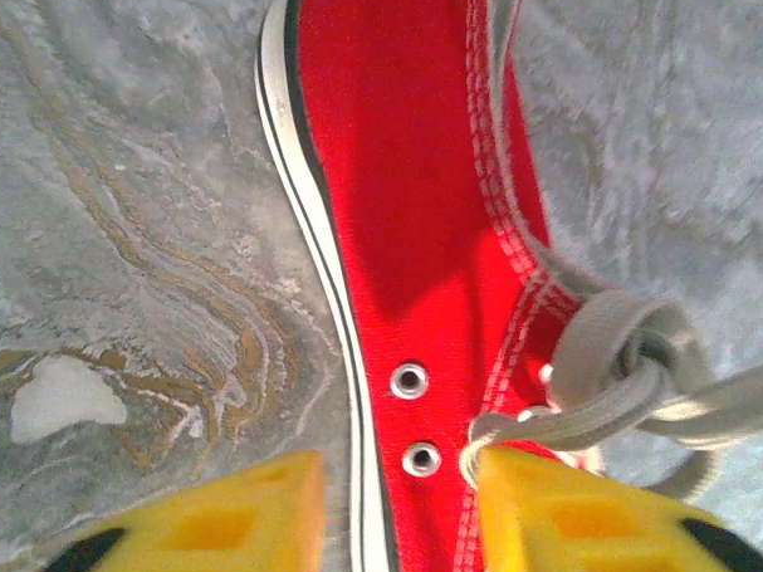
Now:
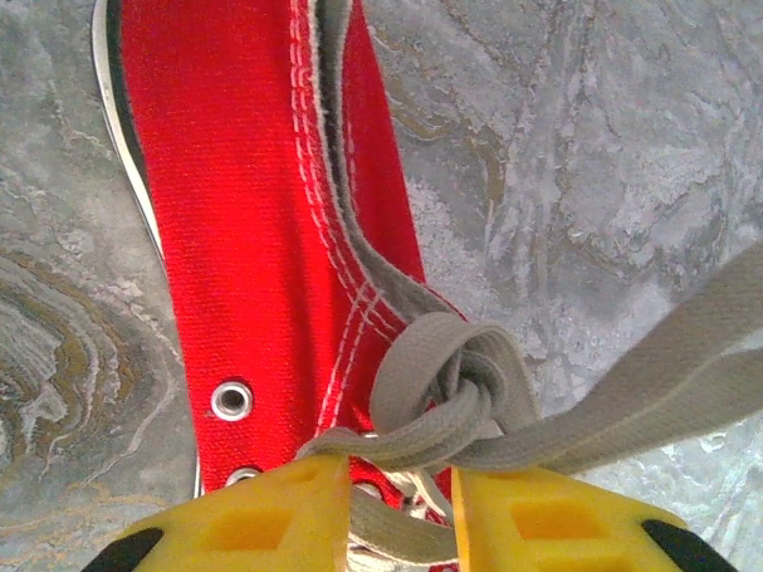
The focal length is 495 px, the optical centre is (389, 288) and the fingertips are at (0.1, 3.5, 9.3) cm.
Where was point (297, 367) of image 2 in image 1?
[468, 348]
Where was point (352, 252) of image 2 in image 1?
[523, 239]
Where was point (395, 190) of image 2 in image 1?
[530, 181]
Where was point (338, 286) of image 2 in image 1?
[510, 271]
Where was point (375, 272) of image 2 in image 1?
[543, 256]
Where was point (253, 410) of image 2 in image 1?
[428, 389]
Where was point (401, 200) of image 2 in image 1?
[533, 190]
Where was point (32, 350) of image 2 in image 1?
[218, 344]
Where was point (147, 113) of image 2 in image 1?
[328, 126]
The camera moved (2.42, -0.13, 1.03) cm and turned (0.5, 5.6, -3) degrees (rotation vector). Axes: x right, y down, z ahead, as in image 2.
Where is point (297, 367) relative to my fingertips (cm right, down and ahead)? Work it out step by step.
In image 1: (468, 348)
Lens distortion: small
Without the rotation = (468, 348) rotated by (-0.5, -5.6, 3) degrees = (416, 355)
Parallax in x = 416 - 297 = 119 px
Pixels from centre = 416 - 389 = 27 px
Depth = (focal length * move right - pixels from centre * move ahead) / parallax = (495 * 2.42 - 27 * 1.03) / 119 = (1197.9 - 27.81) / 119 = 1170.09 / 119 = 9.8 cm
Right of the camera = (x - centre x) * depth / focal length = (297 - 389) * 9.8 / 495 = -1.8 cm
Down from the camera = (y - centre y) * depth / focal length = (367 - 288) * 9.8 / 495 = 1.6 cm
Offset = (right, down, depth) - fingertips = (-1.8, 1.6, 9.8) - (0.1, 3.5, 9.3) = (-1.9, -1.9, 0.5) cm
Between the fingers? maybe
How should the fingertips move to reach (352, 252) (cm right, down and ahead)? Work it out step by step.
In image 1: (523, 239)
Lens distortion: small
Without the rotation = (523, 239) rotated by (-0.5, -5.6, 3) degrees = (474, 250)
Parallax in x = 474 - 352 = 122 px
Pixels from centre = 474 - 389 = 85 px
Depth = (focal length * move right - pixels from centre * move ahead) / parallax = (495 * 2.42 - 85 * 1.03) / 122 = (1197.9 - 87.55) / 122 = 1110.35 / 122 = 9.1 cm
Right of the camera = (x - centre x) * depth / focal length = (352 - 389) * 9.1 / 495 = -0.7 cm
Down from the camera = (y - centre y) * depth / focal length = (252 - 288) * 9.1 / 495 = -0.7 cm
Offset = (right, down, depth) - fingertips = (-0.7, -0.7, 9.1) - (0.1, 3.5, 9.3) = (-0.8, -4.2, -0.2) cm
Between the fingers? no
